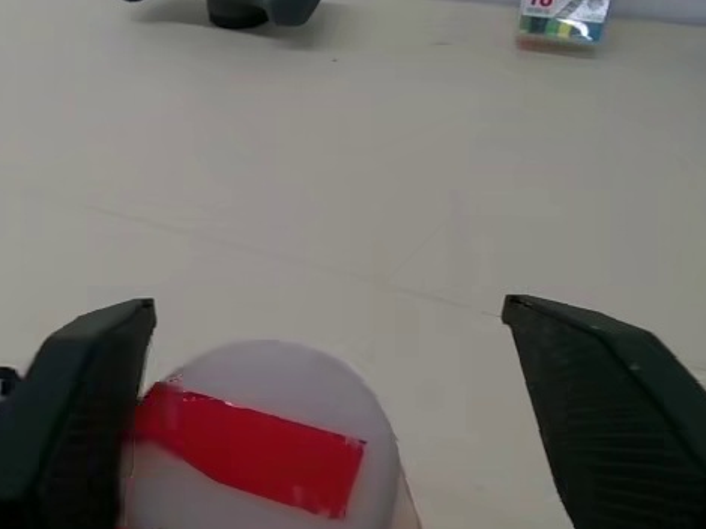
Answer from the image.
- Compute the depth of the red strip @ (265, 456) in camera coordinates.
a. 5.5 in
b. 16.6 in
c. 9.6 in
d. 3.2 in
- d
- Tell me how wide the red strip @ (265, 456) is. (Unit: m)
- 0.011 m
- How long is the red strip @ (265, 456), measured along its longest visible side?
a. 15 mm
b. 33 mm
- b
